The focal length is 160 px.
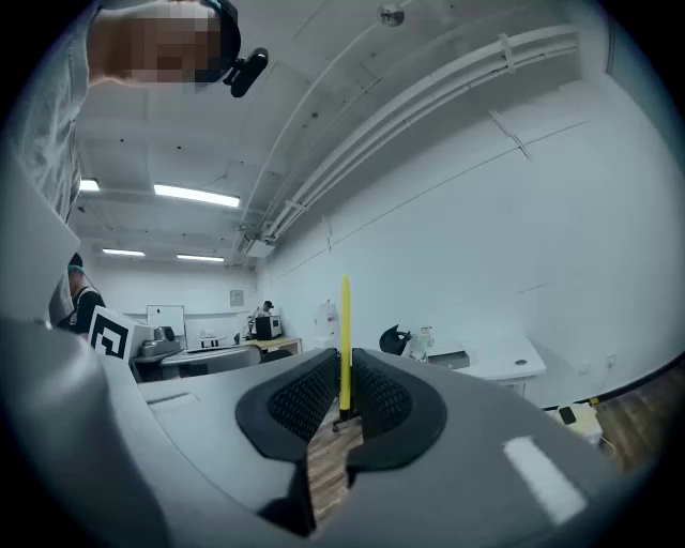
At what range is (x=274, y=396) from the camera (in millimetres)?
53

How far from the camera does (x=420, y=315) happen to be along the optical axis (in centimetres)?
138.4

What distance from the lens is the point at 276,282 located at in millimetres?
4035

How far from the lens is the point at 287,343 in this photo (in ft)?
8.936

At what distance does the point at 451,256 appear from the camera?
121.9 centimetres

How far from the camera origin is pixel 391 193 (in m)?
1.699

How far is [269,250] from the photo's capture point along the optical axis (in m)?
3.911

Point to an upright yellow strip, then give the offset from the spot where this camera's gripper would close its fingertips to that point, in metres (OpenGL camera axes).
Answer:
[345,344], offset (0.008, 0.003, 0.002)

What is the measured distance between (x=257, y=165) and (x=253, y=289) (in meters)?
4.488

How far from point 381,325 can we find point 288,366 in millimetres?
1765

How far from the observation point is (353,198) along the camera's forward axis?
2.143m

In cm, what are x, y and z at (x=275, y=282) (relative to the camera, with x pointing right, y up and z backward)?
(-181.2, -31.6, -410.3)

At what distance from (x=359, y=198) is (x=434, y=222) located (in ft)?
3.591

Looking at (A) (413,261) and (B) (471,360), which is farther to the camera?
(A) (413,261)

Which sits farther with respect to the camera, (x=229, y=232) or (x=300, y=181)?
(x=229, y=232)

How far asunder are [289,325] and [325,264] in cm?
184.1

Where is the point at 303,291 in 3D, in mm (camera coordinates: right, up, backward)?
(-758, -406, -2975)

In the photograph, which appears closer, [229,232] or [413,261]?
[413,261]
